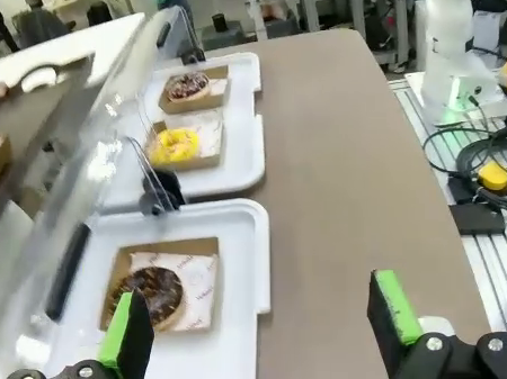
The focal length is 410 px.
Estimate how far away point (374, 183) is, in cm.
56.6
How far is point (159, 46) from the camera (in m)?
0.65
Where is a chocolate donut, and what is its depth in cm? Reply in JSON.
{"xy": [160, 286], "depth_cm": 47.5}
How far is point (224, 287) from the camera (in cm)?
48.9
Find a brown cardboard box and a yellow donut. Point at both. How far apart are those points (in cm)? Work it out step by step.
Brown cardboard box: at (213, 100), depth ≈ 80.4 cm
Yellow donut: at (178, 145), depth ≈ 69.4 cm
Offset in the image plane ≈ 11.3 cm
Depth offset = 80.4 − 69.4 = 11.0 cm
Distance = √(offset in the image plane² + depth offset²) = √(11.3² + 11.0²) = 15.8 cm
